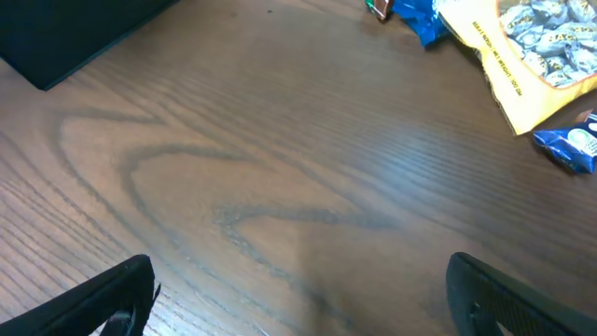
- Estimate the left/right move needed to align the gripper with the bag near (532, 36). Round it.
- right by 16 centimeters
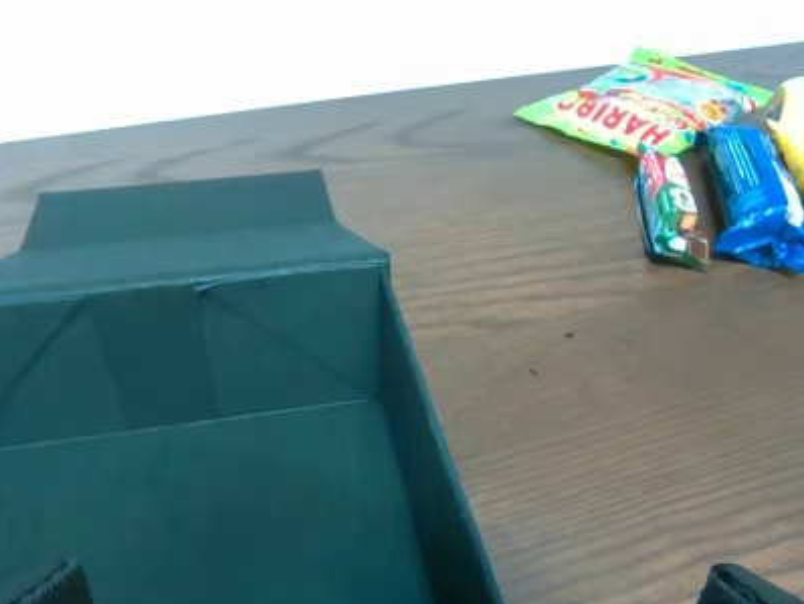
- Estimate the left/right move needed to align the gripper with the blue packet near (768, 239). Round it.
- right by 23 centimeters
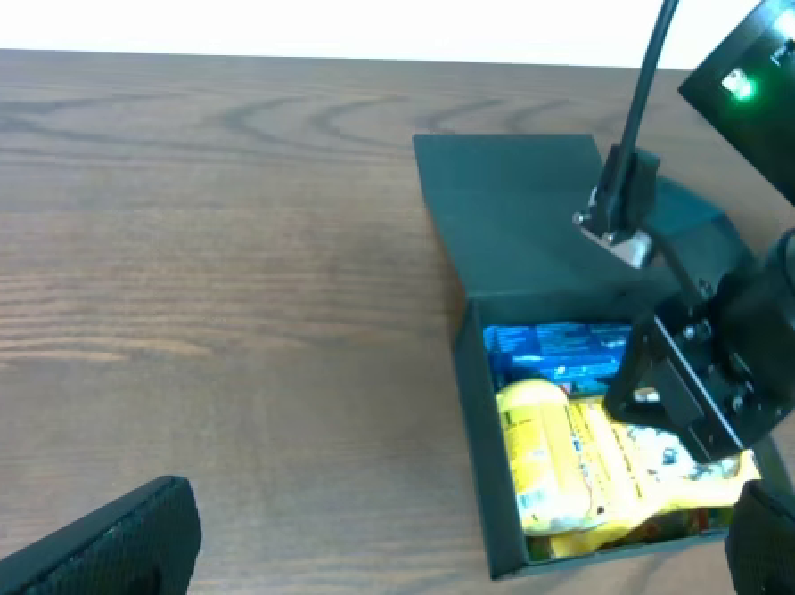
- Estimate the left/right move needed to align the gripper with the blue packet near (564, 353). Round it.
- right by 8 centimeters
